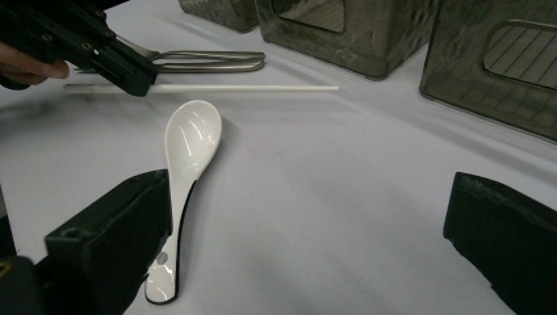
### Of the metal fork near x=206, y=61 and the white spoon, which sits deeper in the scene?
The metal fork

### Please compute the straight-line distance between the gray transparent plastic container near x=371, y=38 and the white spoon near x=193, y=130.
14.5 cm

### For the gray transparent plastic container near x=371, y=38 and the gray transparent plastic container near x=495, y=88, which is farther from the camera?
The gray transparent plastic container near x=371, y=38

